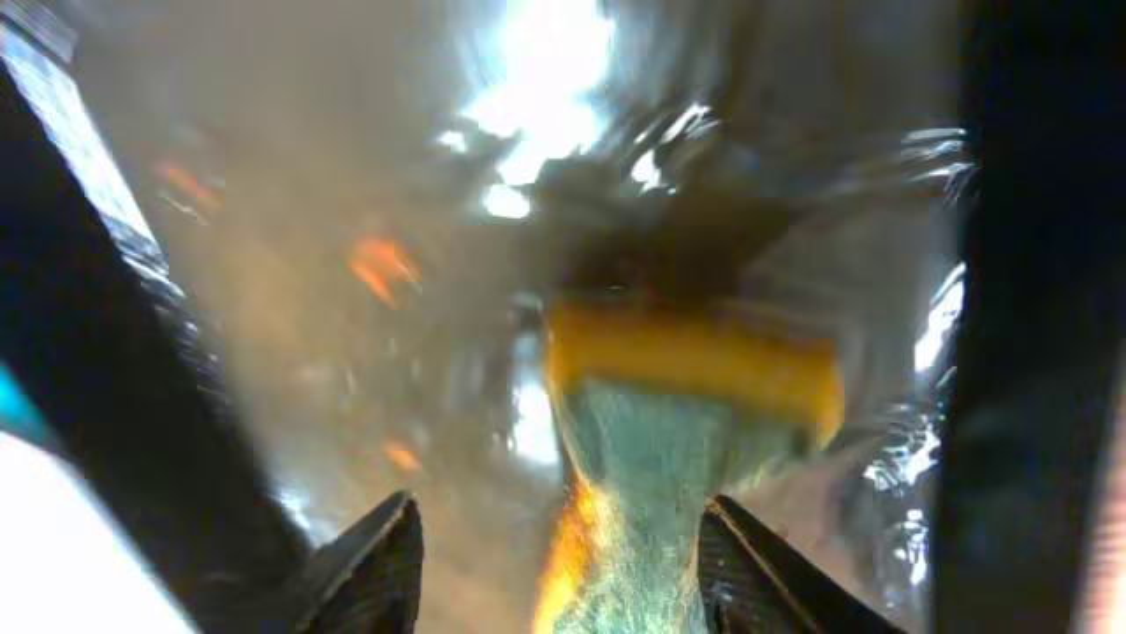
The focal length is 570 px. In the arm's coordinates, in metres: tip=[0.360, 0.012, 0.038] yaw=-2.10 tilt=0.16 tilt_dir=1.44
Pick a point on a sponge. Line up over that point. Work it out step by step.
Sponge: at (685, 381)
Going straight down, the gripper lands at: (571, 452)
Offset right in the picture ≈ 0.020 m
Offset up in the picture ≈ 0.015 m
Picture right, in the arm's axes = (cos(yaw), sin(yaw)) = (cos(-2.10), sin(-2.10)) = (-0.505, -0.863)
Picture up, in the arm's axes = (-sin(yaw), cos(yaw)) = (0.863, -0.505)
Move = offset right * picture right + offset up * picture up = 0.020 * (-0.505, -0.863) + 0.015 * (0.863, -0.505) = (0.003, -0.025) m
Goal = tip + move = (0.360, 0.012) + (0.003, -0.025) = (0.363, -0.013) m
Length of the move = sqrt(0.003^2 + (-0.025)^2) = 0.025 m
Lined up before the move (within 0.02 m)? 0.025 >= 0.02, so no
